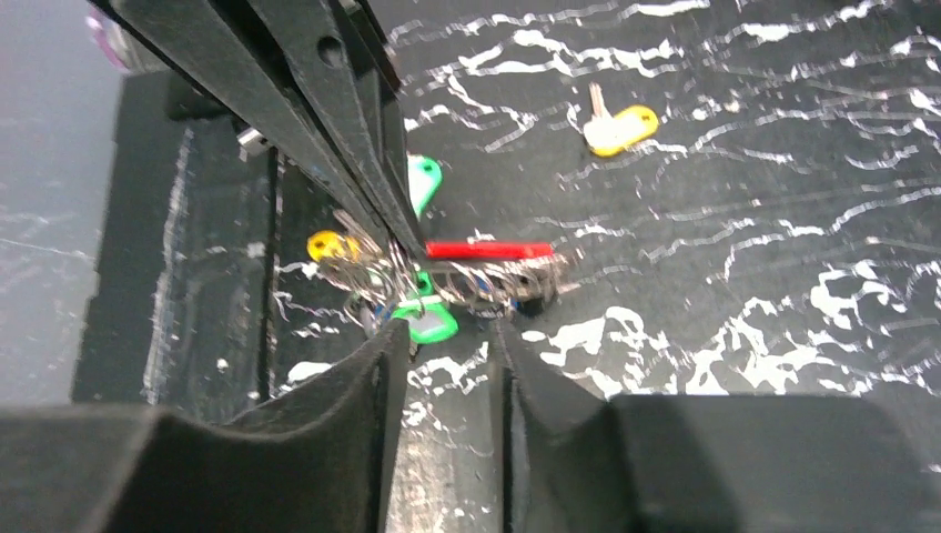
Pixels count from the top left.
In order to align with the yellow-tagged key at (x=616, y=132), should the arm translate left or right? right
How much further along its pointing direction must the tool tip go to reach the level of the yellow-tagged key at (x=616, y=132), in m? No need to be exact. 0.18 m
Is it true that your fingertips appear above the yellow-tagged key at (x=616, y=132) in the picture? no
